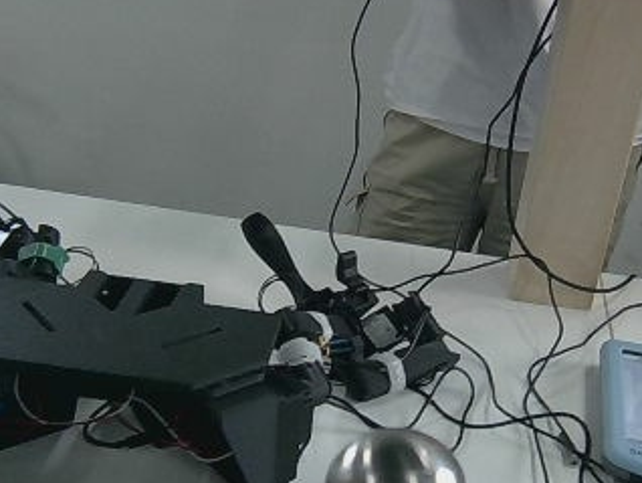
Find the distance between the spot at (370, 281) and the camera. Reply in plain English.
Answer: The spot at (370, 281) sits about 1056 mm away.
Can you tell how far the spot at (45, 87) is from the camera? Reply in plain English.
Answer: Roughly 2483 mm.
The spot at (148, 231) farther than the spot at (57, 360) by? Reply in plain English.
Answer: I'd say 485 mm.
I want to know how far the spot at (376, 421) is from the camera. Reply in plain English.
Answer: The camera is 842 mm from the spot at (376, 421).
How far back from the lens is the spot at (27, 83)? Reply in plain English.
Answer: 2484 mm from the camera.
